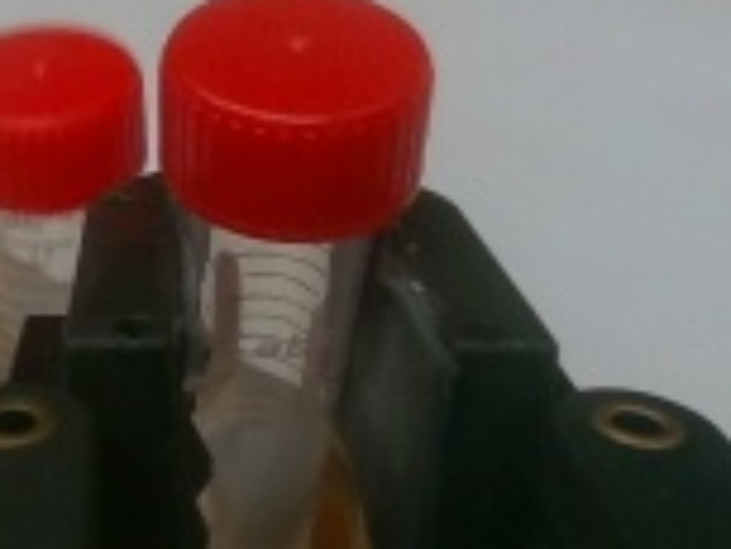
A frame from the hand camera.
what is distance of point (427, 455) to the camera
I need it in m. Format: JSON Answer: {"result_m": 0.077}
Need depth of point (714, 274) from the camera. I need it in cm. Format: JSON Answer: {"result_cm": 27.8}
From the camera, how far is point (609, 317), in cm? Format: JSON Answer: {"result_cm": 26.5}
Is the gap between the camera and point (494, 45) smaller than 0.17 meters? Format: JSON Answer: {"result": false}
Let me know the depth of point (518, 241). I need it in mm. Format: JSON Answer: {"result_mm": 279}
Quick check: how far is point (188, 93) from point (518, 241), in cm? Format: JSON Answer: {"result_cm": 21.8}
